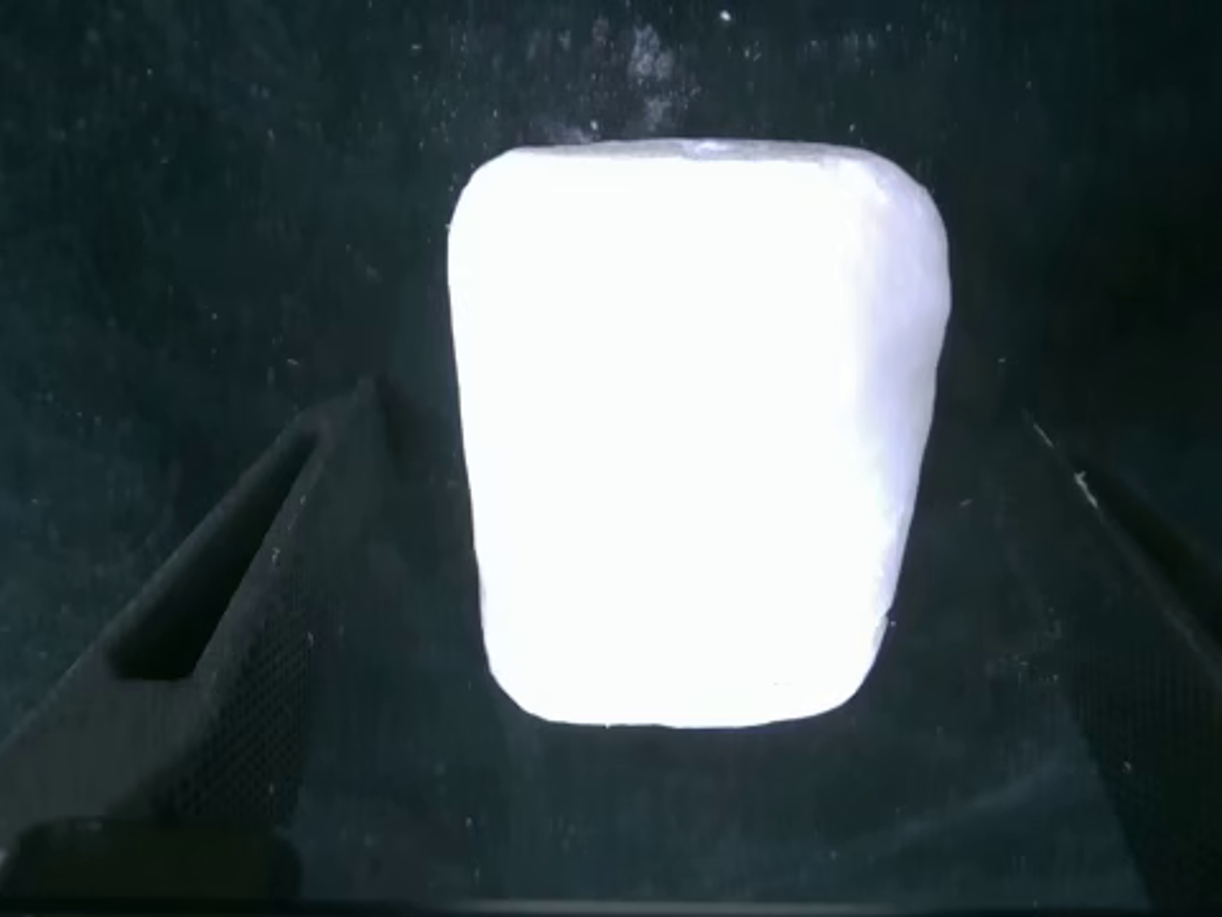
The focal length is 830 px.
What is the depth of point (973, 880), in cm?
17.1
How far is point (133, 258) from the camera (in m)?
0.105
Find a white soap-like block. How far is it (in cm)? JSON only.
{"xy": [701, 278], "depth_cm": 9.0}
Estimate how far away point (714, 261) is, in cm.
8.9
